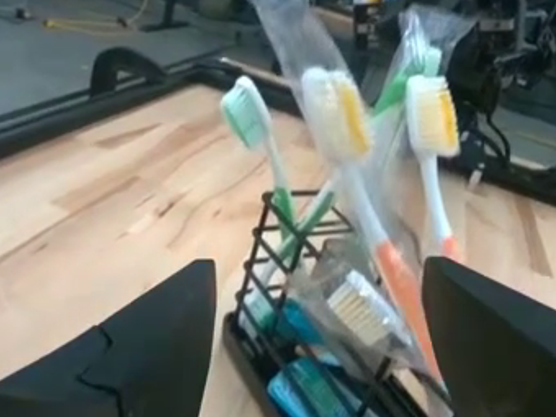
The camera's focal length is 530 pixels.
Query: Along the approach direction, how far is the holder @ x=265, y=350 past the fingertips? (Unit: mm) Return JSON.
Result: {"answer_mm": 158}
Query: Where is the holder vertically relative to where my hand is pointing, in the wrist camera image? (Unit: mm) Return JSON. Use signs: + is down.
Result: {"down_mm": 140}
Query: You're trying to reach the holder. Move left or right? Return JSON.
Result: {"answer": "left"}
